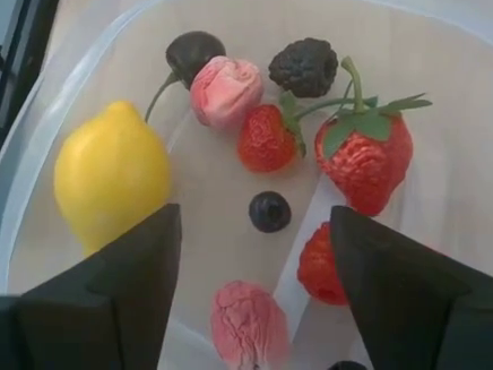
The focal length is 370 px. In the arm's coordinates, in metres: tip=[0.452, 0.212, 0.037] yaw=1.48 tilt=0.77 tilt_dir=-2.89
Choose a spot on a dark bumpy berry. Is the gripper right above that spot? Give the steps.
Dark bumpy berry: pixel (302, 68)
Going straight down, the gripper lands at: (281, 244)
Gap right in the image ≈ 0.016 m
Gap up in the image ≈ 0.060 m
Image right, in the arm's axes = (cos(yaw), sin(yaw)) = (cos(1.48), sin(1.48)) = (0.091, 0.996)
Image up, in the arm's axes = (-sin(yaw), cos(yaw)) = (-0.996, 0.091)
Move = gap right × image right + gap up × image up = 0.016 × (0.091, 0.996) + 0.060 × (-0.996, 0.091) = (-0.058, 0.021) m
Target = tip + move = (0.452, 0.212) + (-0.058, 0.021) = (0.394, 0.233) m
Distance to move = √((-0.058)² + 0.021²) = 0.062 m
Lined up (within 0.02 m)? 0.062 ≥ 0.02, so no
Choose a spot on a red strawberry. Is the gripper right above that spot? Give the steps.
Red strawberry: pixel (318, 277)
Going straight down, the gripper lands at: (281, 244)
Gap right in the image ≈ 0.015 m
Gap up in the image ≈ -0.015 m
Image right, in the arm's axes = (cos(yaw), sin(yaw)) = (cos(1.48), sin(1.48)) = (0.091, 0.996)
Image up, in the arm's axes = (-sin(yaw), cos(yaw)) = (-0.996, 0.091)
Move = gap right × image right + gap up × image up = 0.015 × (0.091, 0.996) + (-0.015) × (-0.996, 0.091) = (0.016, 0.014) m
Target = tip + move = (0.452, 0.212) + (0.016, 0.014) = (0.468, 0.226) m
Distance to move = √(0.016² + 0.014²) = 0.021 m
Lined up (within 0.02 m)? 0.021 ≥ 0.02, so no
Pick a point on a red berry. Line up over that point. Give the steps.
Red berry: pixel (267, 142)
Going straight down, the gripper lands at: (281, 244)
Gap right in the image ≈ 0.001 m
Gap up in the image ≈ 0.032 m
Image right, in the arm's axes = (cos(yaw), sin(yaw)) = (cos(1.48), sin(1.48)) = (0.091, 0.996)
Image up, in the arm's axes = (-sin(yaw), cos(yaw)) = (-0.996, 0.091)
Move = gap right × image right + gap up × image up = 0.001 × (0.091, 0.996) + 0.032 × (-0.996, 0.091) = (-0.032, 0.004) m
Target = tip + move = (0.452, 0.212) + (-0.032, 0.004) = (0.420, 0.216) m
Distance to move = √((-0.032)² + 0.004²) = 0.032 m
Lined up before moving (within 0.02 m)? 0.032 ≥ 0.02, so no
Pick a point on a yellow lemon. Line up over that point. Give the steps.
Yellow lemon: pixel (111, 162)
Going straight down, the gripper lands at: (281, 244)
Gap right in the image ≈ -0.051 m
Gap up in the image ≈ 0.024 m
Image right, in the arm's axes = (cos(yaw), sin(yaw)) = (cos(1.48), sin(1.48)) = (0.091, 0.996)
Image up, in the arm's axes = (-sin(yaw), cos(yaw)) = (-0.996, 0.091)
Move = gap right × image right + gap up × image up = -0.051 × (0.091, 0.996) + 0.024 × (-0.996, 0.091) = (-0.029, -0.049) m
Target = tip + move = (0.452, 0.212) + (-0.029, -0.049) = (0.423, 0.163) m
Distance to move = √((-0.029)² + (-0.049)²) = 0.057 m
Lined up before moving (within 0.02 m)? 0.057 ≥ 0.02, so no
